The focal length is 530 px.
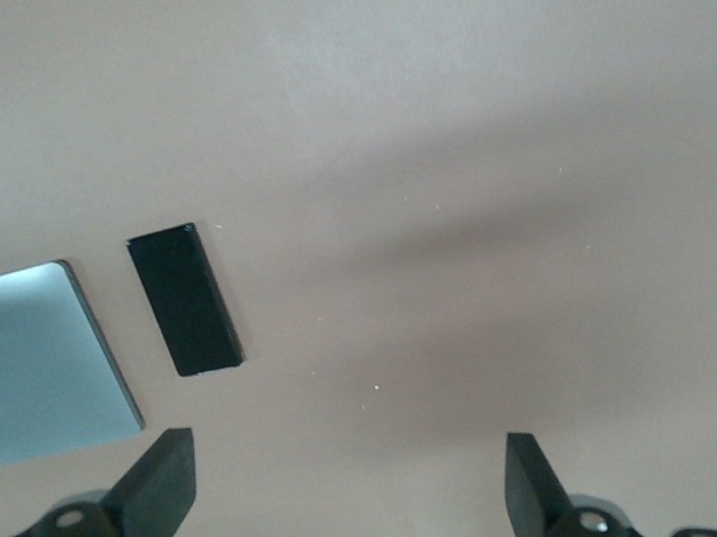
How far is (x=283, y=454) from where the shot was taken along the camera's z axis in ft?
1.988

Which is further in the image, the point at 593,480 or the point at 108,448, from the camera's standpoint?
the point at 108,448

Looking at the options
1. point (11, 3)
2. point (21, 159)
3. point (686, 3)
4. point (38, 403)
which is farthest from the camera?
point (38, 403)

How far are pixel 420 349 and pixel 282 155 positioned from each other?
23.7 centimetres

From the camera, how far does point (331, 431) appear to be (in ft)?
1.932

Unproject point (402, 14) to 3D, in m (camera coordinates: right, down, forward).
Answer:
(0.038, -0.217, 0.442)

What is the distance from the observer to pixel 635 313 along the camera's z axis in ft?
1.666

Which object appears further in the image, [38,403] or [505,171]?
[38,403]

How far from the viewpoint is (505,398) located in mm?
554

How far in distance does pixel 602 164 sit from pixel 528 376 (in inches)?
8.87

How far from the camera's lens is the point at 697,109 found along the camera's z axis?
44.0 centimetres

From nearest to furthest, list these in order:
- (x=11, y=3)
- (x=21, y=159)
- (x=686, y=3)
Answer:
(x=686, y=3), (x=11, y=3), (x=21, y=159)

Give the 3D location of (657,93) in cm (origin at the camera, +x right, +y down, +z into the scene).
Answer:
(26.1, -15.3, 44.0)

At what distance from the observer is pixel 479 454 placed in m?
0.579

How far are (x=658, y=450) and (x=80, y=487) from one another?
0.663 metres

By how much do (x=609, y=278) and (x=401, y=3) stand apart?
12.55 inches

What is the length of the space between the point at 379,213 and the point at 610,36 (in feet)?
0.831

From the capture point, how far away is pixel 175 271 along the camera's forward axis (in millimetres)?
541

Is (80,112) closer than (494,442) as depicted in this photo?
Yes

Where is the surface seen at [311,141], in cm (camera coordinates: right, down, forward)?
(-4.3, -11.7, 48.7)

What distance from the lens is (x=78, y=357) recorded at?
0.582 m

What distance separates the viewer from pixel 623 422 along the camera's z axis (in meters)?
0.549

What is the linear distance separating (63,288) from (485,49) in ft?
1.549
